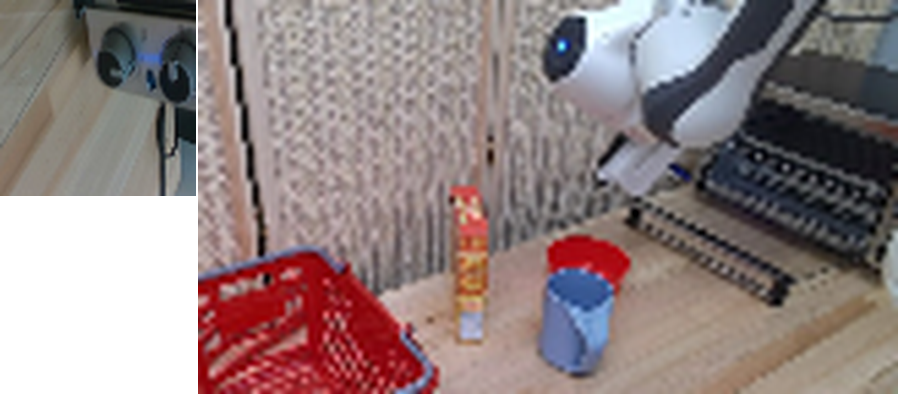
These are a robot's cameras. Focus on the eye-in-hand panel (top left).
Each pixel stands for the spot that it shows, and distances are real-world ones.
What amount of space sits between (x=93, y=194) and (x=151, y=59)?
185mm

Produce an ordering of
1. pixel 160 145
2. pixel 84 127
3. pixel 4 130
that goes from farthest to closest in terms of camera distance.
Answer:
1. pixel 160 145
2. pixel 84 127
3. pixel 4 130

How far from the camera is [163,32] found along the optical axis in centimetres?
33.1

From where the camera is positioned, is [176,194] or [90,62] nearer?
[90,62]

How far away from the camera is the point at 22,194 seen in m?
0.36

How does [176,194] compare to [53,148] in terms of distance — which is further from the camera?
[176,194]

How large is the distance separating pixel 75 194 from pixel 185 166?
46.4 cm

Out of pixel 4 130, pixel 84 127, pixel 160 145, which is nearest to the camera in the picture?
pixel 4 130

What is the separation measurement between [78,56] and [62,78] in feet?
0.10

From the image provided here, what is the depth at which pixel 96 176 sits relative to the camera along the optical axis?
1.583 ft

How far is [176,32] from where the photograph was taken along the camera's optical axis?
0.33 metres

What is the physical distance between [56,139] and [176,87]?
0.452ft

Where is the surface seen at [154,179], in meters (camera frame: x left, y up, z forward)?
(-0.100, -0.107, 0.665)

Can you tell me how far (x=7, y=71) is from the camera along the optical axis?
12.27 inches

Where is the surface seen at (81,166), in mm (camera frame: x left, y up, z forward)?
(20, -61, 447)

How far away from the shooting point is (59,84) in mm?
388

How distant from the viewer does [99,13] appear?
36.0cm

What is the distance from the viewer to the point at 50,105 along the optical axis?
37.8 cm

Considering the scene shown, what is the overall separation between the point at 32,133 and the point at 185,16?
16.0 centimetres

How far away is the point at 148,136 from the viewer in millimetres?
620

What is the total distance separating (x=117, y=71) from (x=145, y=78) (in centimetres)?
3.1

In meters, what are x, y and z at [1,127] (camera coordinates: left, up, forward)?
(0.080, -0.018, 0.315)
